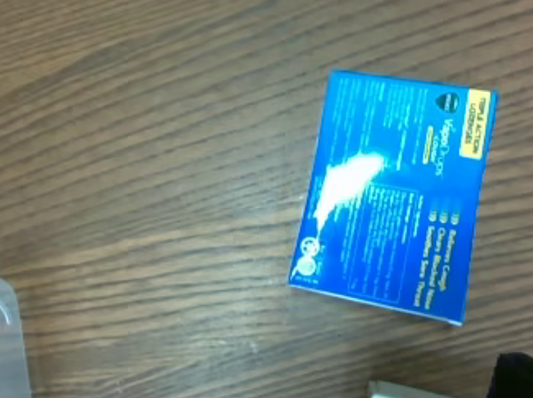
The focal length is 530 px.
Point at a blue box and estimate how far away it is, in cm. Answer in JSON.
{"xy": [384, 246], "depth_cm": 25.7}
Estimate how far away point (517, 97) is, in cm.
28.4
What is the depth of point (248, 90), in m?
0.310
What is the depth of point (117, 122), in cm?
32.1
